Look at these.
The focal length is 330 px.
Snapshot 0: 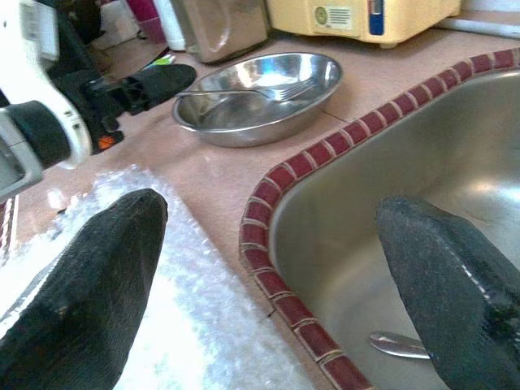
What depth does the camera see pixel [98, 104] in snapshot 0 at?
25.3 cm, roughly.

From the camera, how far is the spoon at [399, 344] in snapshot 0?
Looks like 28.4 cm.

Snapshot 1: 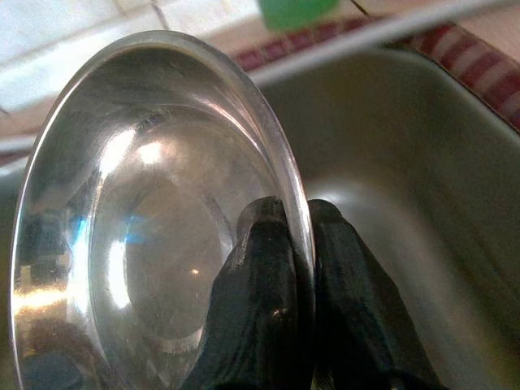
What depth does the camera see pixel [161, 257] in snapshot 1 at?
Pixel [161, 257] in snapshot 1 sits about 14.3 cm away.

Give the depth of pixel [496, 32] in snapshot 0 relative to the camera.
About 32.0 cm from the camera.

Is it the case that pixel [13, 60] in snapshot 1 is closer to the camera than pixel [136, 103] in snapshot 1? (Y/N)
N

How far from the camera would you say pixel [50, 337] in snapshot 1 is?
Maybe 15.8 cm.

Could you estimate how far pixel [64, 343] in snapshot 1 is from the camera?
15.6 cm from the camera.

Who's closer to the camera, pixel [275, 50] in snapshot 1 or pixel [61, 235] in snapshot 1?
The nearer one is pixel [61, 235] in snapshot 1.

